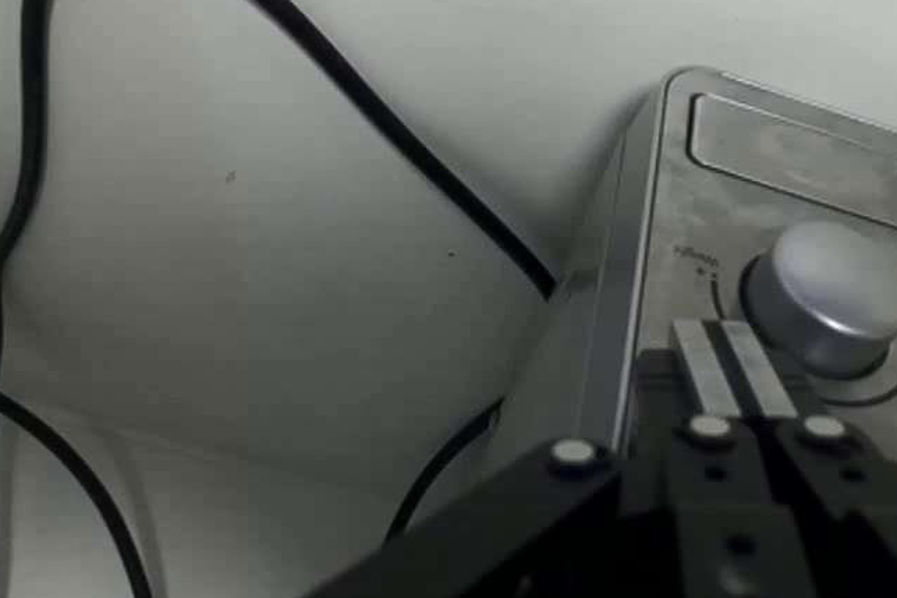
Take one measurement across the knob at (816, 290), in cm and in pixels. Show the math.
Physical size ≈ 3.0 cm
Edges: (763, 254), (891, 342)
Apparent size = sqrt((891 - 763)^2 + (342 - 254)^2) = 155 px
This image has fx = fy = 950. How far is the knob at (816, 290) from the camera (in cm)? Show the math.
Depth = focal length * physical size / apparent size = 950 * 3.0 / 155 = 18.4 cm
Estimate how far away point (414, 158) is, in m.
0.301
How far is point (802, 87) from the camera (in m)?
0.263
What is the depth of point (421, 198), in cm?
32.1
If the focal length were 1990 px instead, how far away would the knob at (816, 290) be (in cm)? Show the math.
Depth = focal length * physical size / apparent size = 1990 * 3.0 / 155 = 38.5 cm
